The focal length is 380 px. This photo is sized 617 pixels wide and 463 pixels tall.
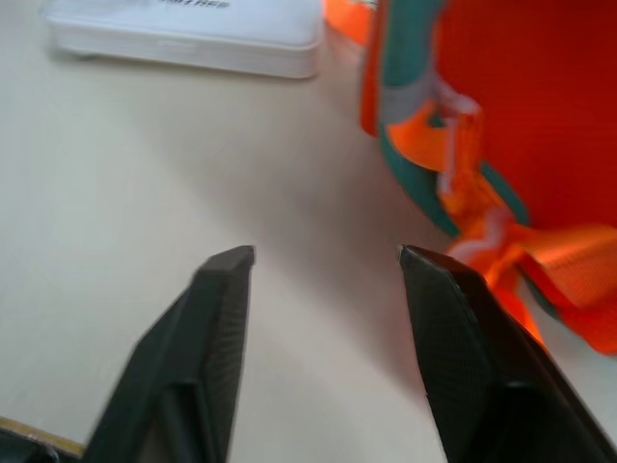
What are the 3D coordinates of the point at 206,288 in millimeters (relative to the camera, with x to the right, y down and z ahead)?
(-18, 11, 71)

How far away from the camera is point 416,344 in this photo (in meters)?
0.090

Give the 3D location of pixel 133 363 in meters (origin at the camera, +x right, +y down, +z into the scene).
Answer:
(-0.028, 0.022, 0.062)

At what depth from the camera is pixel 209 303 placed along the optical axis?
68mm

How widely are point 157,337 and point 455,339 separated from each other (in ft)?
0.168

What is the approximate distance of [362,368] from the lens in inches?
5.56

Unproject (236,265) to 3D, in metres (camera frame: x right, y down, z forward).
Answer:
(-0.014, 0.007, 0.082)

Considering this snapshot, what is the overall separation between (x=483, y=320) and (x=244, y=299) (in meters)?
0.050

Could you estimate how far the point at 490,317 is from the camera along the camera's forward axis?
0.064 m

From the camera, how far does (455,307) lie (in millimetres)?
68

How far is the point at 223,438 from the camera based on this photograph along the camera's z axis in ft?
0.222

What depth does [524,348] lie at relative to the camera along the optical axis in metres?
0.061

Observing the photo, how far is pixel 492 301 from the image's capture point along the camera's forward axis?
0.068 meters

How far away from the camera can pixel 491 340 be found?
6.0 cm
